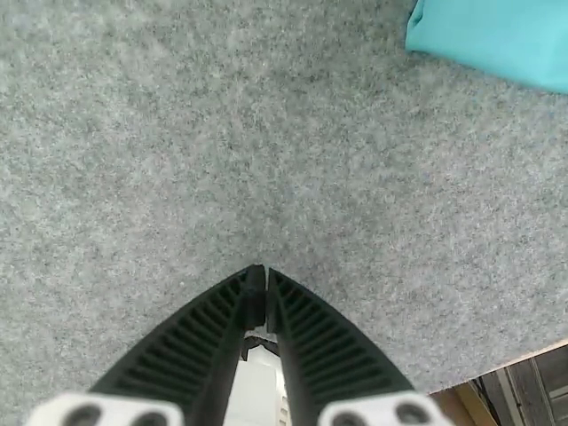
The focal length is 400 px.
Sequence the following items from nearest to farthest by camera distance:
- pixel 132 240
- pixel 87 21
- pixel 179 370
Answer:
pixel 179 370
pixel 87 21
pixel 132 240

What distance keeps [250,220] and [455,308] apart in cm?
13.8

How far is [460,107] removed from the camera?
0.216 metres

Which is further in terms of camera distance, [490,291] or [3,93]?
[490,291]

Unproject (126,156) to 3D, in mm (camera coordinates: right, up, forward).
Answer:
(-91, 31, 220)

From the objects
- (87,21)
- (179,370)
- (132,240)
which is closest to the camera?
(179,370)

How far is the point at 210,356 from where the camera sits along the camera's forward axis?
0.093 metres

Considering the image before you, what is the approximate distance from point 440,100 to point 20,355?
298mm

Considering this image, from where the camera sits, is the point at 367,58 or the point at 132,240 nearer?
the point at 367,58

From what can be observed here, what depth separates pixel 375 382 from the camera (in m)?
0.085

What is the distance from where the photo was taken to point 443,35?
0.189 m

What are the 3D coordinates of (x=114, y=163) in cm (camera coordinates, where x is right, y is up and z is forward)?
(-9.8, 2.7, 22.1)

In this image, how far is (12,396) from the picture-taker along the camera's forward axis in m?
0.264

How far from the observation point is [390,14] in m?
0.202

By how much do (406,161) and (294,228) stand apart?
2.90 inches

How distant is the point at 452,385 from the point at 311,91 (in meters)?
0.208

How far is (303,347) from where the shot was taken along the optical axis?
0.098 metres

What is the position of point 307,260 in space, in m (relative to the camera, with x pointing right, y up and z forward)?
(0.009, -0.028, 0.239)

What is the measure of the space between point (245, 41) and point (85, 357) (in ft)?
0.709

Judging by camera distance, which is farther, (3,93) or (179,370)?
(3,93)

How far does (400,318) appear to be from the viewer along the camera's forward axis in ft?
0.820

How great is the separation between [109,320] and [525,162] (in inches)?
10.36

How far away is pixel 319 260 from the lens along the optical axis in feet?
0.784
